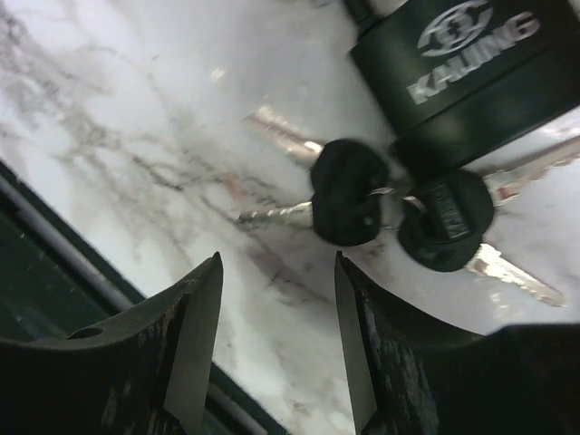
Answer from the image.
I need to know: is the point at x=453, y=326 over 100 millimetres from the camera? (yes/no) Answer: no
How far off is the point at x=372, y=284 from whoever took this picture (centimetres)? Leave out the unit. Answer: 11.0
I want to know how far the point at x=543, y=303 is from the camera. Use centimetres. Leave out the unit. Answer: 12.9
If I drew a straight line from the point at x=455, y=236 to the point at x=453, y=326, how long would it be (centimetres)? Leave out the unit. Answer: 5.0
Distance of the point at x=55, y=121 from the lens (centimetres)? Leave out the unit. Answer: 18.4
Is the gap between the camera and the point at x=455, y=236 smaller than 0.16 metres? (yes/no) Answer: yes
